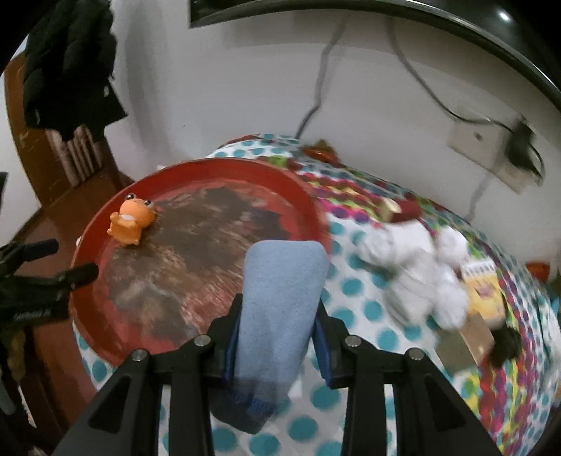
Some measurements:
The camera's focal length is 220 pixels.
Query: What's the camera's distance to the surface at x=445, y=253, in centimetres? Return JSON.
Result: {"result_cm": 20.5}
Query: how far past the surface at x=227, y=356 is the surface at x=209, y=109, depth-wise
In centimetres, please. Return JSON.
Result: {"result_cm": 44.7}
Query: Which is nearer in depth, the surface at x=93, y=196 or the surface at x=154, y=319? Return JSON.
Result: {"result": "surface at x=154, y=319"}
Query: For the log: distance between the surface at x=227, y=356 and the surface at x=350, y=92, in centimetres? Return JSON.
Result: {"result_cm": 41.4}
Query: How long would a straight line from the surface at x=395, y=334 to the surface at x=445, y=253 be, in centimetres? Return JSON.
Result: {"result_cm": 12.1}
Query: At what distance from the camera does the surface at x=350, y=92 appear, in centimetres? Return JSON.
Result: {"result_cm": 30.1}
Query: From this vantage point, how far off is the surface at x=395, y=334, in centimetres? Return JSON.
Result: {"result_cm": 17.8}
